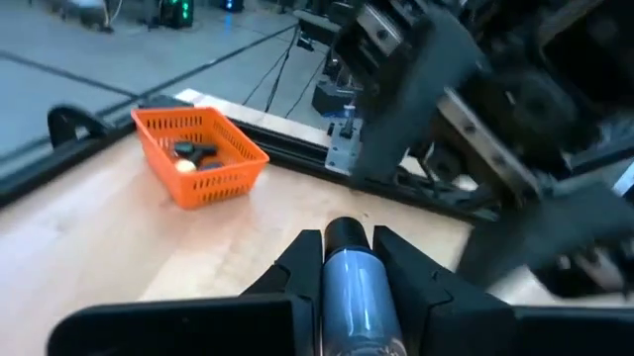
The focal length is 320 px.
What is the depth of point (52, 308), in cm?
23.6
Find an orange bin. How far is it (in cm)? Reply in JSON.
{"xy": [199, 125], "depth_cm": 45.8}
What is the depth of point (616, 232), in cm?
11.7
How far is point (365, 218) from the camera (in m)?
0.433
